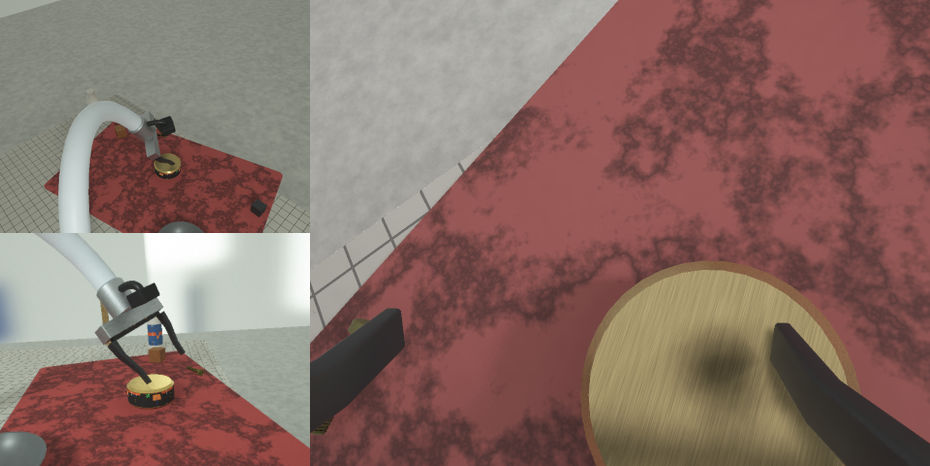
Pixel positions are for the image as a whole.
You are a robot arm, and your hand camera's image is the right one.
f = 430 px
Checking the spot at (x=517, y=192) against the can at (x=704, y=372), the farther from the camera turns out to be the spot at (x=517, y=192).
Seen from the camera, the spot at (x=745, y=95) lies at a depth of 7.6 inches.
The straight-line distance between the can at (x=704, y=372) and the spot at (x=407, y=230) is 6.4 inches.
The camera's distance to the spot at (x=816, y=65) comes out to 7.5 inches.
The spot at (x=407, y=230) appears at a camera distance of 8.4 inches.
The range from the camera to the spot at (x=361, y=198) is 47.6 inches.
